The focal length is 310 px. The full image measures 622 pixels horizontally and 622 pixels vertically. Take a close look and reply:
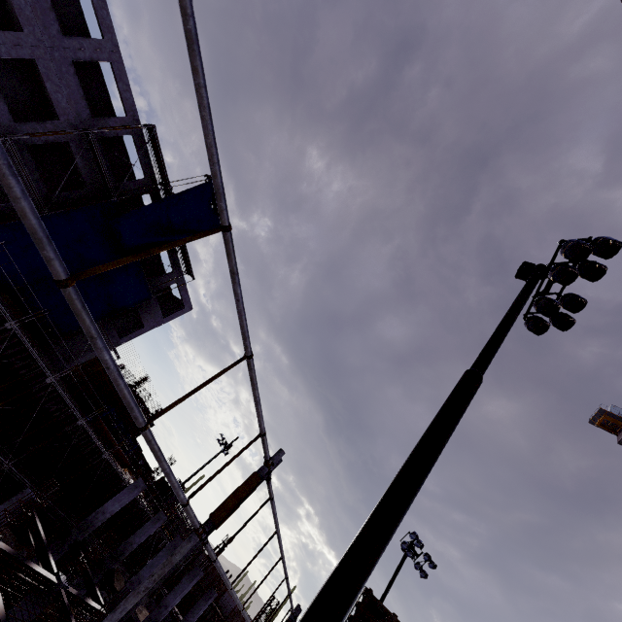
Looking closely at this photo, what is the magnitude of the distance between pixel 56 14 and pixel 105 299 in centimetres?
1837

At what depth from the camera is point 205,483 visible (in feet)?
5.19

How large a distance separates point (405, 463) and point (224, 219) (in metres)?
4.48

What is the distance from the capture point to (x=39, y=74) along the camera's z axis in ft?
62.6

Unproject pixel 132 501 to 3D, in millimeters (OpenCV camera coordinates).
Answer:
(-16343, 17501, 28500)

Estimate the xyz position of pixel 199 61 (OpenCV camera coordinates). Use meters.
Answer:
(-0.30, -0.67, 0.83)

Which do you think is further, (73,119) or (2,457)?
(73,119)

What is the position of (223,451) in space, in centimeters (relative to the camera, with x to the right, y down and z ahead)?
(-1077, 1720, 3809)

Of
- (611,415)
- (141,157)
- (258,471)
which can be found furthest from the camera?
(611,415)

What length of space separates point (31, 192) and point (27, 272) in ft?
16.0

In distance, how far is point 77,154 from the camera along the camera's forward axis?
20047 mm

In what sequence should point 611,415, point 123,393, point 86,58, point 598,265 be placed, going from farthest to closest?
point 611,415 → point 86,58 → point 598,265 → point 123,393

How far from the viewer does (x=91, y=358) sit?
25.7m

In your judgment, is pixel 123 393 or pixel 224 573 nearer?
pixel 123 393

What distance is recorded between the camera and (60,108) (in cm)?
1869

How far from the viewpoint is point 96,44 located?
18.8 meters

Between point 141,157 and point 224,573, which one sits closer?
point 224,573

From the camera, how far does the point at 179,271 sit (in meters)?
28.6

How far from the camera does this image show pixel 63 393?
1870 centimetres

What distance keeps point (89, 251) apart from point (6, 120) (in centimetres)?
783

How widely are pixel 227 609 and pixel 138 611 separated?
2531 cm

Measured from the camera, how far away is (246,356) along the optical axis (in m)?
1.45

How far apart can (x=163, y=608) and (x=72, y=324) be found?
1940cm
